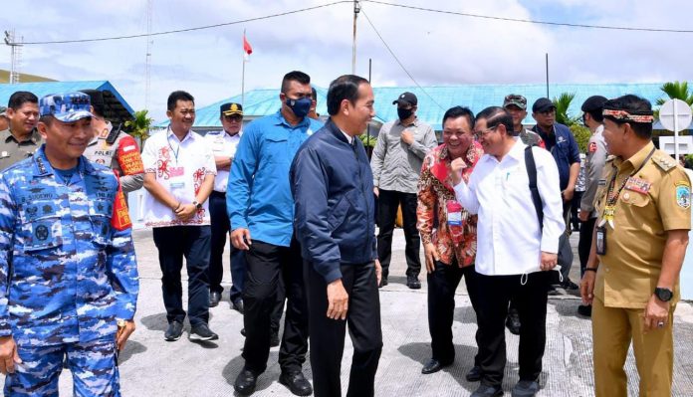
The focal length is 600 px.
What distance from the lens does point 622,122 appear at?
2883mm

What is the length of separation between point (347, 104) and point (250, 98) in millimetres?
32976

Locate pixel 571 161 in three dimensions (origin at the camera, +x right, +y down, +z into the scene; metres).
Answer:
(2.26, -0.37, 6.03)

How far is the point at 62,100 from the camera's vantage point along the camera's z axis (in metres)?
2.47

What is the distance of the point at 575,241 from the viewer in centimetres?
1132

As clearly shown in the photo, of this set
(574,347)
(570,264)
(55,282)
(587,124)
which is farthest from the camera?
(587,124)

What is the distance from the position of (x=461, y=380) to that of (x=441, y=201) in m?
1.25

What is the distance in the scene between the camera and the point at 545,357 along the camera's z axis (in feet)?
14.7

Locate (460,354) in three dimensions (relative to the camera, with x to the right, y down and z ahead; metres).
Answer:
(0.88, 1.21, 4.63)

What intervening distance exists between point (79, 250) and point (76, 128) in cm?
51

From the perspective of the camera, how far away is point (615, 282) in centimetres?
290

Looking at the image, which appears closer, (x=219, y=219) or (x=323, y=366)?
(x=323, y=366)

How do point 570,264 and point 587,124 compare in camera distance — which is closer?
point 570,264

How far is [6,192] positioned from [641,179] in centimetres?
276

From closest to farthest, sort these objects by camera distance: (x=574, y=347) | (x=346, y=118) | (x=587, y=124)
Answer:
(x=346, y=118) → (x=574, y=347) → (x=587, y=124)

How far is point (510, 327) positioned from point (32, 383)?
378 centimetres

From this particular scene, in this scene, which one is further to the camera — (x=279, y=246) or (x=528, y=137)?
(x=528, y=137)

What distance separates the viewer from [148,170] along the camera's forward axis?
4844 millimetres

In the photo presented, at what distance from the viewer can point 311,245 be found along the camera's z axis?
9.33ft

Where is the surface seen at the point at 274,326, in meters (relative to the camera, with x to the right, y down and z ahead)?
(-0.56, 1.00, 4.69)

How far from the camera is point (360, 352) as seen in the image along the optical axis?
306 centimetres

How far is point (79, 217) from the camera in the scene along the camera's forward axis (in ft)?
8.20

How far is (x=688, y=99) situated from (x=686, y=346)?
24.5 metres
